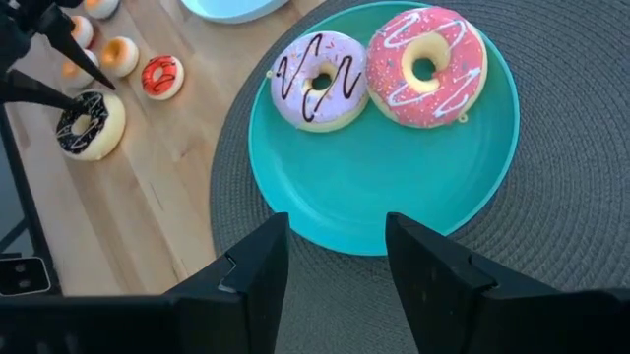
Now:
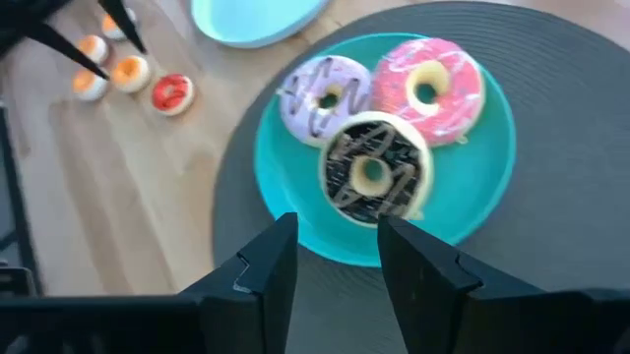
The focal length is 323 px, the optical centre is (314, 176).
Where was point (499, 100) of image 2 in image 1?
[502, 72]
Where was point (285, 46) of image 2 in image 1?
[276, 19]
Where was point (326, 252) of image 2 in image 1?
[323, 239]
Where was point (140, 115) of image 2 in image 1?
[132, 100]
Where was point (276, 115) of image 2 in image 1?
[267, 99]
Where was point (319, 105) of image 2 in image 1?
[312, 87]
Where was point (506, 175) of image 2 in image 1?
[508, 157]
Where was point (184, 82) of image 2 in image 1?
[173, 64]
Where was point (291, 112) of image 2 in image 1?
[283, 96]
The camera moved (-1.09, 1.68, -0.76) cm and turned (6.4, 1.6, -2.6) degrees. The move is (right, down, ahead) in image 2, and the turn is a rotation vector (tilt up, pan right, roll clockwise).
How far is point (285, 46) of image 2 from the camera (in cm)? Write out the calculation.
Same point in image 1: (276, 19)
Lens distortion: small
Corrected for the turn = (276, 19) rotated by (-6.4, -1.6, 2.6) degrees = (275, 59)
Shift in y = 59 - 46 = 13 px
Pixels from centre = 59 - 176 = -117 px
Depth = (focal length * move down - pixels from centre * move ahead) / shift = (323 * 1.68 - (-117) * (-0.76)) / 13 = (542.64 - 88.92) / 13 = 453.72 / 13 = 34.9 cm
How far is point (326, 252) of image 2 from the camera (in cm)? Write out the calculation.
Same point in image 1: (323, 239)
Lens distortion: small
Corrected for the turn = (323, 239) rotated by (-6.4, -1.6, 2.6) degrees = (310, 278)
Shift in y = 278 - 252 = 26 px
Pixels from centre = 278 - 176 = 102 px
Depth = (focal length * move down - pixels from centre * move ahead) / shift = (323 * 1.68 - 102 * (-0.76)) / 26 = (542.64 - (-77.52)) / 26 = 620.16 / 26 = 23.9 cm
